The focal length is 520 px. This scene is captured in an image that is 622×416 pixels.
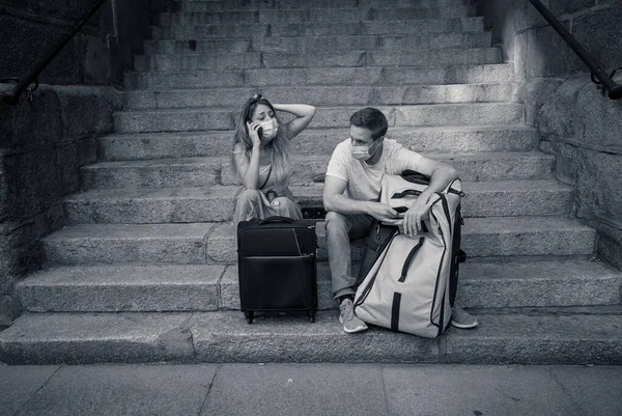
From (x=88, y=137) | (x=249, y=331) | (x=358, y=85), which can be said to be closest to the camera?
(x=249, y=331)

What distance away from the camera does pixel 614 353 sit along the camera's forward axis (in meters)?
2.88

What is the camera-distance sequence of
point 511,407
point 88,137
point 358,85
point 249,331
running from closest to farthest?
1. point 511,407
2. point 249,331
3. point 88,137
4. point 358,85

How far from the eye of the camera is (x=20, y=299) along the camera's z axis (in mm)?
3361

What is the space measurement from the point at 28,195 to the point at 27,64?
90cm

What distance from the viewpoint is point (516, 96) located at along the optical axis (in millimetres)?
4777

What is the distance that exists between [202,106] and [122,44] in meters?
1.06

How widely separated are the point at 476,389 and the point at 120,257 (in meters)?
2.46

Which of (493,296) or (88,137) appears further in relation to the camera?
(88,137)

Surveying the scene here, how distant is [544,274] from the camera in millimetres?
3281

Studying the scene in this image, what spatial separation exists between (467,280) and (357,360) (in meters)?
0.87

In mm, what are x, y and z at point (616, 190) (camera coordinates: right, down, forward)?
(1940, -112, 3283)

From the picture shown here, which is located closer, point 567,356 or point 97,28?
point 567,356

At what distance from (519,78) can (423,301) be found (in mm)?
2980

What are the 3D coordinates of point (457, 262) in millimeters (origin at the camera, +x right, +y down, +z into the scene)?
(818, 306, 2883)

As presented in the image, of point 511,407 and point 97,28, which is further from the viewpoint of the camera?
point 97,28

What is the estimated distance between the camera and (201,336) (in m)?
3.04

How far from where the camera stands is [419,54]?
17.6ft

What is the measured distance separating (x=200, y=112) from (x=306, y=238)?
2285 mm

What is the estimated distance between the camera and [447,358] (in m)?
2.95

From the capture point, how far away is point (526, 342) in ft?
9.51

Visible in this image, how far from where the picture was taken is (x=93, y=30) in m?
4.52

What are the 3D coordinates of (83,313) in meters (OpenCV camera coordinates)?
(-1.48, 0.69, 3.36)
